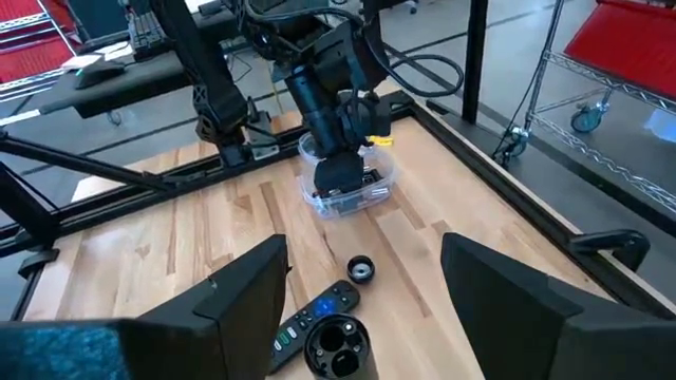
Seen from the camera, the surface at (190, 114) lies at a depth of 281.8 cm.
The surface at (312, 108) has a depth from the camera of 42.3 cm.
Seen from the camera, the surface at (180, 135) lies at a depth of 258.1 cm.
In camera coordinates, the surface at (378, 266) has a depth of 46.0 cm.
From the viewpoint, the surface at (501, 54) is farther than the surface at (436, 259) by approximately 217.1 cm.
